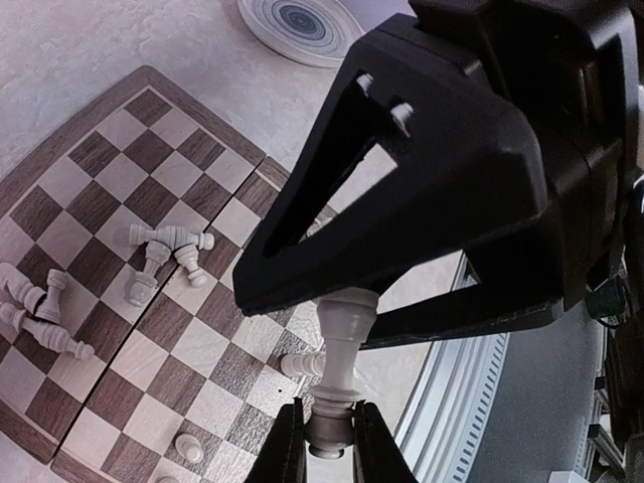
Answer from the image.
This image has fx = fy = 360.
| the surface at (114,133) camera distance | 0.230 meters |
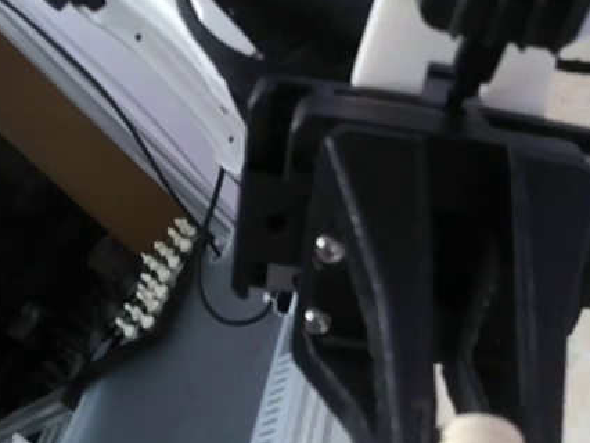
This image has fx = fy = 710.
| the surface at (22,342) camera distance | 3.453 meters |
